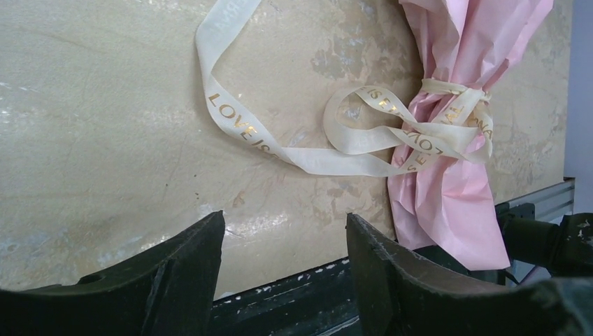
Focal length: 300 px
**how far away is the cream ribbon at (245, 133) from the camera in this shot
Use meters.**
0.213 m from the camera.

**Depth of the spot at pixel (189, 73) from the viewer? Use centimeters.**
Roughly 20.9 cm.

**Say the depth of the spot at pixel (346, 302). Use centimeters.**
Roughly 29.9 cm.

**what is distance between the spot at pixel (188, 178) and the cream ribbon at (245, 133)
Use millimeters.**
Somewhere around 52 mm.

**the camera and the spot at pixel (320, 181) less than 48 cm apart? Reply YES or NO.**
YES

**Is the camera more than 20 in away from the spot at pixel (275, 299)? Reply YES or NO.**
NO

